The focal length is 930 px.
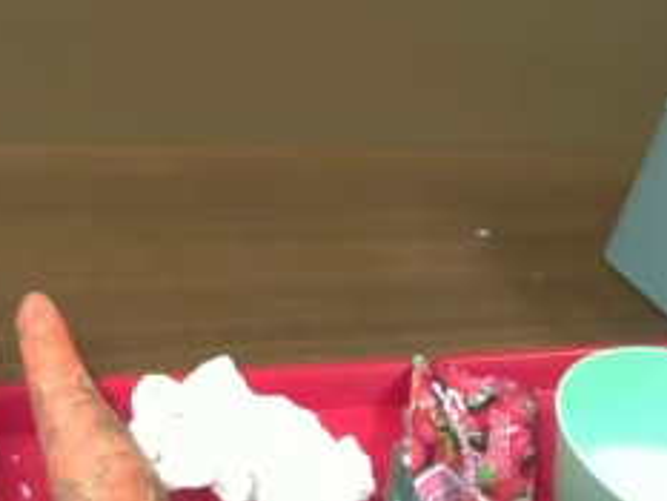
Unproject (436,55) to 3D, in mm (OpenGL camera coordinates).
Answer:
(72, 138, -663)

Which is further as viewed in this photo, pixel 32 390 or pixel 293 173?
pixel 293 173

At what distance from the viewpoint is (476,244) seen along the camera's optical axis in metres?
0.566

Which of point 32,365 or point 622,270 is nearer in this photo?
point 32,365

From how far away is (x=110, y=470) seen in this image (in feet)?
0.992

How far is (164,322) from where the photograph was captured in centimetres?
44.4

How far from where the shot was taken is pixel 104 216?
1.727 feet

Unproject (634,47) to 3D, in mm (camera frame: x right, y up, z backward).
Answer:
(225, 154, -712)

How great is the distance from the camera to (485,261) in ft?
1.801

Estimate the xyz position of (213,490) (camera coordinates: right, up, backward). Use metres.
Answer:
(-0.045, -0.089, -0.343)

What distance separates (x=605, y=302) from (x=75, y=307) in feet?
0.949

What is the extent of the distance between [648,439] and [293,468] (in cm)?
15.8

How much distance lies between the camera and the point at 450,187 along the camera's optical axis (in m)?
0.633

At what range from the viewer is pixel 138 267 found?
1.582 feet

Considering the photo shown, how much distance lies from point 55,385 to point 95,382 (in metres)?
0.017

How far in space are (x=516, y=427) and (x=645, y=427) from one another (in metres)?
0.054

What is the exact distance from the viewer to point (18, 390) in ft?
1.177

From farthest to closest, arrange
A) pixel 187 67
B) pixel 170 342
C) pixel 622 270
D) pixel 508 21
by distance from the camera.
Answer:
pixel 508 21 → pixel 187 67 → pixel 622 270 → pixel 170 342

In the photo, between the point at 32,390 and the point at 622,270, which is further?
the point at 622,270

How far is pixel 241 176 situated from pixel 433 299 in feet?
0.548

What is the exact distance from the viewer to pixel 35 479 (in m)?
0.336

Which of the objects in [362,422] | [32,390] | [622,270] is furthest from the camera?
[622,270]

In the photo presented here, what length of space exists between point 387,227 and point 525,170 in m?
0.159
